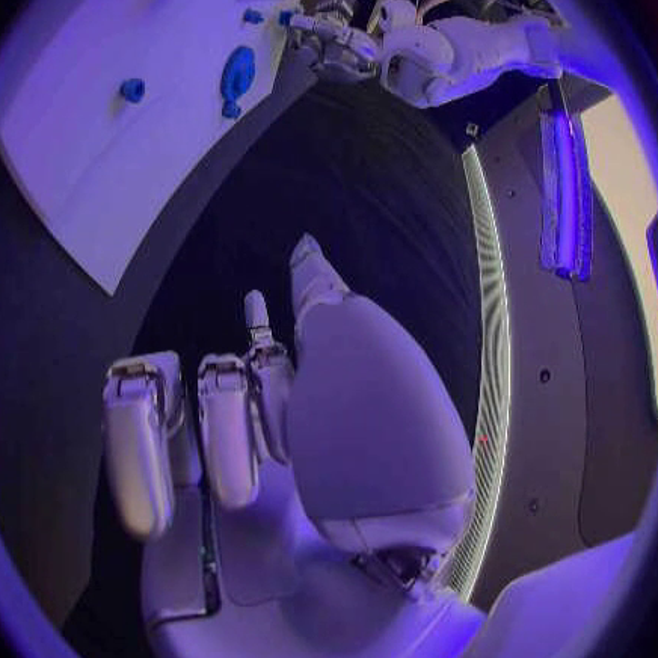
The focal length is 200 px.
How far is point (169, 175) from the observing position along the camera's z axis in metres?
0.164

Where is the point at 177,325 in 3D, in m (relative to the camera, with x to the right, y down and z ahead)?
(-0.231, -0.006, 0.259)

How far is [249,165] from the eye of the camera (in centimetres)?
34.4

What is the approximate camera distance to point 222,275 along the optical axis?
0.988 ft

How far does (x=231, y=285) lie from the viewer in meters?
0.307

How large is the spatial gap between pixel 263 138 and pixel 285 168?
8.5 centimetres

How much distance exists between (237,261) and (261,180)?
15.3cm

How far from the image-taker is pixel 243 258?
1.054 ft

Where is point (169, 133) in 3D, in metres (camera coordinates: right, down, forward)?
(-0.154, -0.158, 0.127)

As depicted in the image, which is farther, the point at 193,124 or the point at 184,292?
the point at 184,292

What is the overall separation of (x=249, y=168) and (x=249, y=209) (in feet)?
0.272

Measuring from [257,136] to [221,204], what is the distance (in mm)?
172

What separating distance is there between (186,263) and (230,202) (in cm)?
12.0

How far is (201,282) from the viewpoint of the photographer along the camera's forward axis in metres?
0.284

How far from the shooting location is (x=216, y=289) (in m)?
0.294

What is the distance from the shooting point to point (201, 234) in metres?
0.289

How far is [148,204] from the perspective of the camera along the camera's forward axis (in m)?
0.151

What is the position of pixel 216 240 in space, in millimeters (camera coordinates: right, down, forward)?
(-188, -121, 301)

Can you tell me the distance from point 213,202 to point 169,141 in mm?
177
